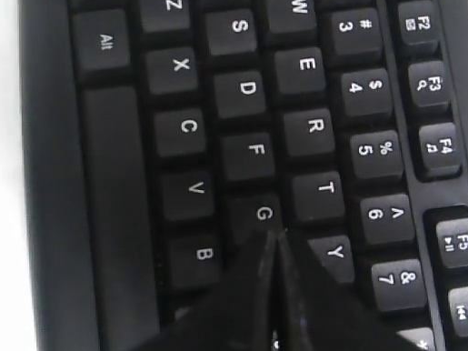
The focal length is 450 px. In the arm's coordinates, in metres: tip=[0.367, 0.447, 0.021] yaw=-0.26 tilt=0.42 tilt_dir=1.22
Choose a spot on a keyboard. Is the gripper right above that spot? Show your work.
Keyboard: pixel (213, 102)
Going straight down, the gripper lands at: (273, 279)
Error right in the image ≈ -0.020 m
Error up in the image ≈ 0.052 m
Image right, in the arm's axes = (cos(yaw), sin(yaw)) = (cos(-0.26), sin(-0.26)) = (0.966, -0.257)
Image up, in the arm's axes = (-sin(yaw), cos(yaw)) = (0.257, 0.966)
Move = error right × image right + error up × image up = -0.020 × (0.966, -0.257) + 0.052 × (0.257, 0.966) = (-0.006, 0.055) m
Goal = tip + move = (0.367, 0.447) + (-0.006, 0.055) = (0.361, 0.502) m
Distance to move = √((-0.006)² + 0.055²) = 0.055 m
Lined up (within 0.02 m)? 0.055 ≥ 0.02, so no
